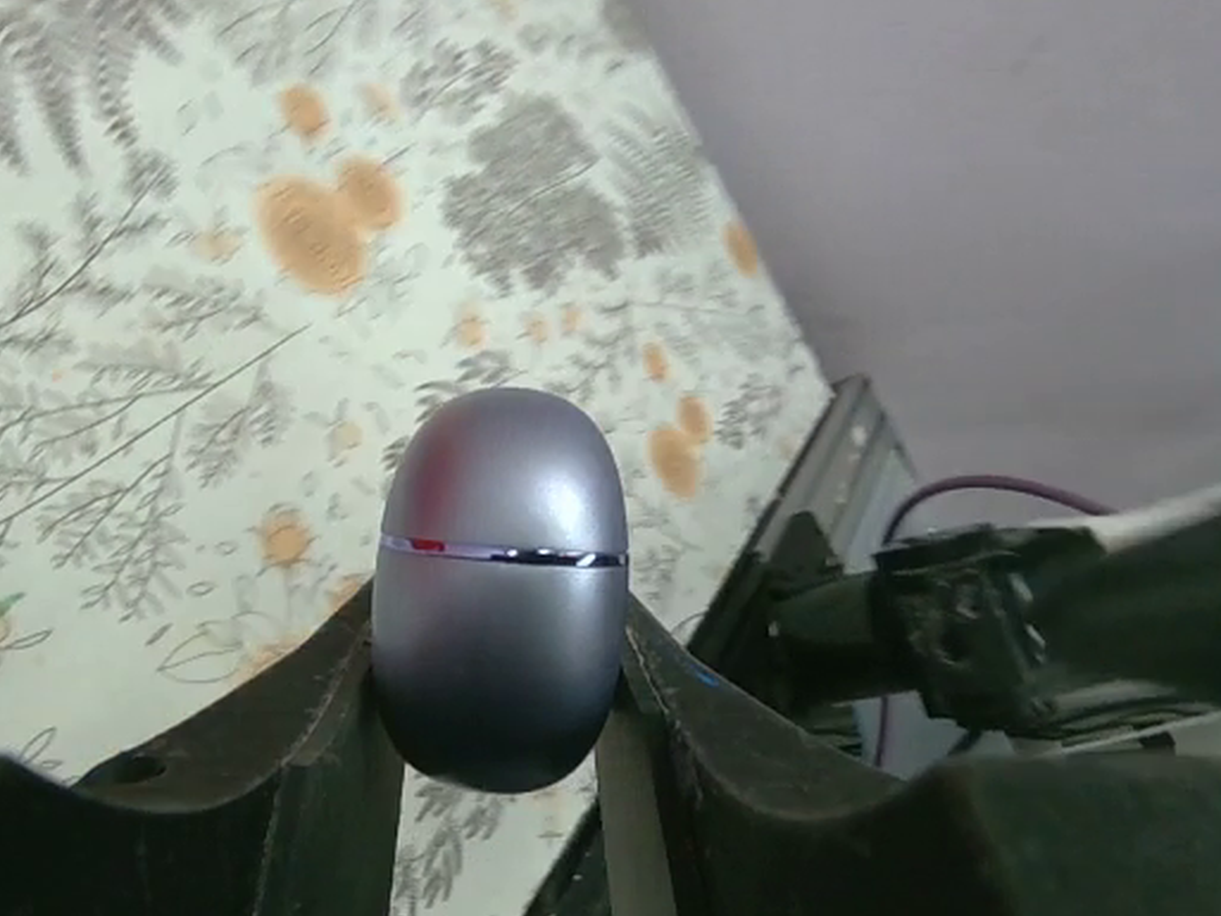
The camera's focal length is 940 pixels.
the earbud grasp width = 26 mm
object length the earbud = 42 mm
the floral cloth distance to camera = 299 mm
